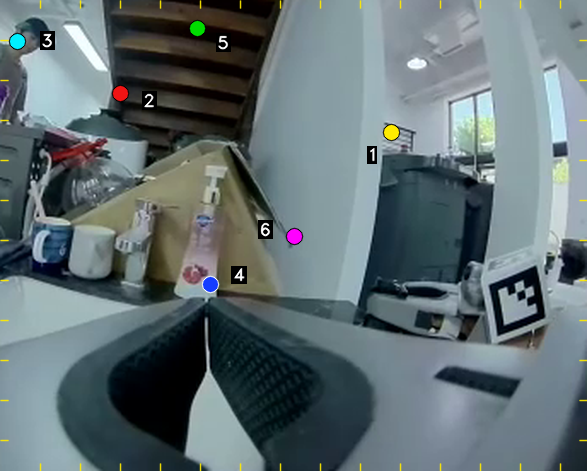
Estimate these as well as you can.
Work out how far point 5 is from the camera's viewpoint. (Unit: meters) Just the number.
1.35
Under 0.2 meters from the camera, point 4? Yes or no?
no
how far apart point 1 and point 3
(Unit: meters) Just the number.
5.45
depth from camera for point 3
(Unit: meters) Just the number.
0.59
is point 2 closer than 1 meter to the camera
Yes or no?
no
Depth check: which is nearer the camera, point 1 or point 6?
point 6
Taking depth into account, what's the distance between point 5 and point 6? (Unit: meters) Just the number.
1.58
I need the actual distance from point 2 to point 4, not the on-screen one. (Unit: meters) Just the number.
2.22
